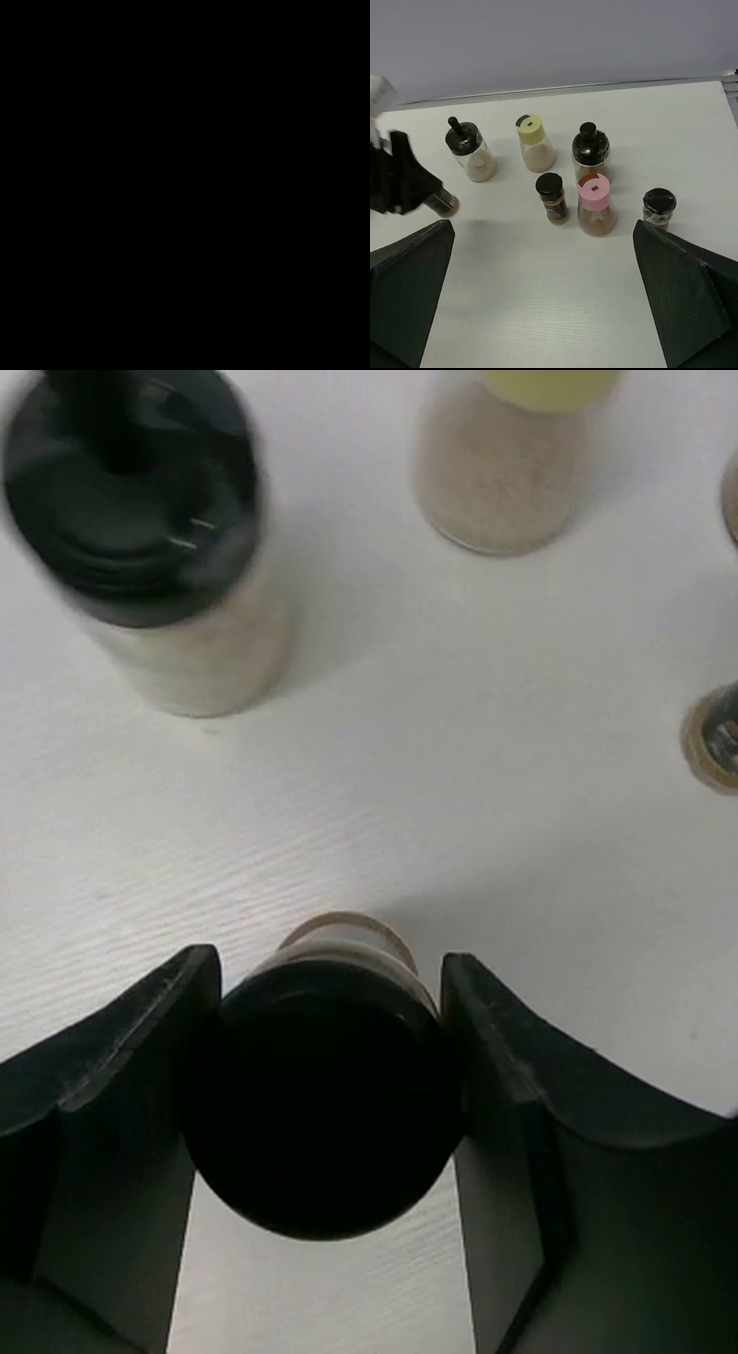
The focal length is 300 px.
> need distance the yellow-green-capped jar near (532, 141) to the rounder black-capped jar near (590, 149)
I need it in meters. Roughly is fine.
0.11 meters
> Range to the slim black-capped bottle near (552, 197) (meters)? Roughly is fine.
0.45 meters
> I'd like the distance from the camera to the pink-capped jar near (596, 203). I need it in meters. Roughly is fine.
0.42 meters
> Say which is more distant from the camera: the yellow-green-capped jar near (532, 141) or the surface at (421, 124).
the surface at (421, 124)
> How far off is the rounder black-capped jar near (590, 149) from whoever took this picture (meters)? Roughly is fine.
0.46 meters
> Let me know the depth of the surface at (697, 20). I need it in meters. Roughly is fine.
0.58 meters
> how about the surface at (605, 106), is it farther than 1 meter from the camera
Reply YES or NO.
NO
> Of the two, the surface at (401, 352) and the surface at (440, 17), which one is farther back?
the surface at (440, 17)
